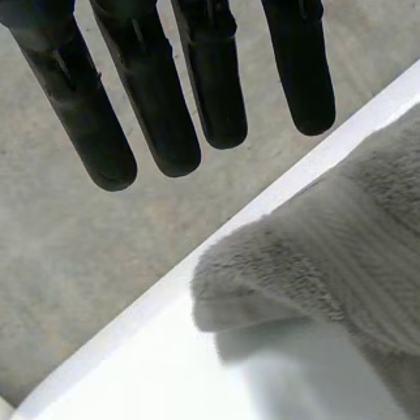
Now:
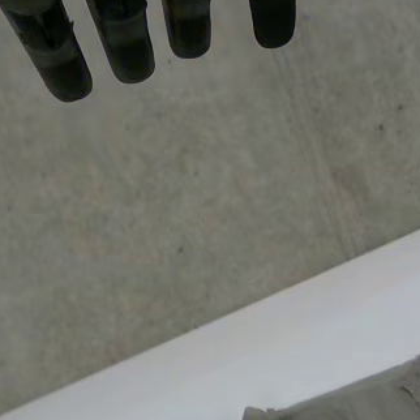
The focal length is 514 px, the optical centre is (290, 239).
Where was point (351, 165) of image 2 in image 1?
out of view
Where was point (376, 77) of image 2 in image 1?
out of view
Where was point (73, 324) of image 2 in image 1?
[108, 249]
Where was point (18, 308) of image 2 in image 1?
[51, 249]
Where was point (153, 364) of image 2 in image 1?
[195, 262]
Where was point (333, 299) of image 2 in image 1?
[356, 139]
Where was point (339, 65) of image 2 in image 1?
out of view
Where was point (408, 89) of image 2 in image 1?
out of view
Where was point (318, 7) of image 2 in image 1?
out of view
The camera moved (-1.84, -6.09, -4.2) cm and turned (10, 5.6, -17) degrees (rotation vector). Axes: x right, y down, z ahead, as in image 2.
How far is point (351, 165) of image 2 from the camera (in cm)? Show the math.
Match in image 1: out of view, so can't triangulate
Depth by eye ≈ 68.8 cm
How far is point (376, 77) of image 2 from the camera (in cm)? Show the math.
Match in image 1: out of view, so can't triangulate
Depth by eye ≈ 68.7 cm
